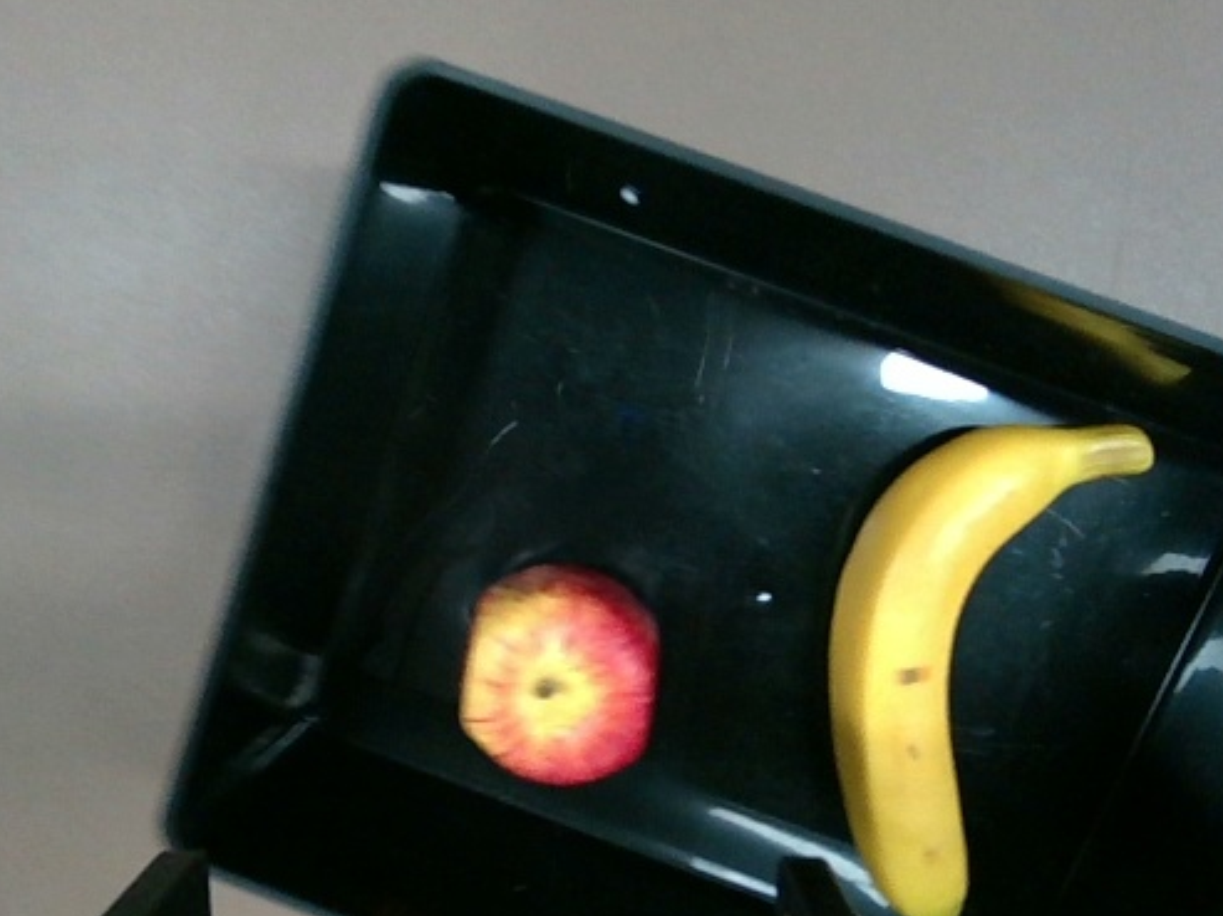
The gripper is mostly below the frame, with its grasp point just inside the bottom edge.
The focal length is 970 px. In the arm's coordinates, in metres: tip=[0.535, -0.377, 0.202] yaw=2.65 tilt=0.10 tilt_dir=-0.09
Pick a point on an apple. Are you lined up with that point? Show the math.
Apple: at (564, 678)
Going straight down, the gripper lands at: (561, 684)
Error right in the image ≈ 0.001 m
Error up in the image ≈ 0.002 m
Image right, in the arm's axes = (cos(yaw), sin(yaw)) = (cos(2.65), sin(2.65)) = (-0.882, 0.472)
Image up, in the arm's axes = (-sin(yaw), cos(yaw)) = (-0.472, -0.882)
Move = error right × image right + error up × image up = 0.001 × (-0.882, 0.472) + 0.002 × (-0.472, -0.882) = (-0.002, -0.001) m
Target = tip + move = (0.535, -0.377) + (-0.002, -0.001) = (0.533, -0.378) m
Length of the move = √((-0.002)² + (-0.001)²) = 0.002 m
Lined up (within 0.02 m)? 0.002 < 0.02, so yes
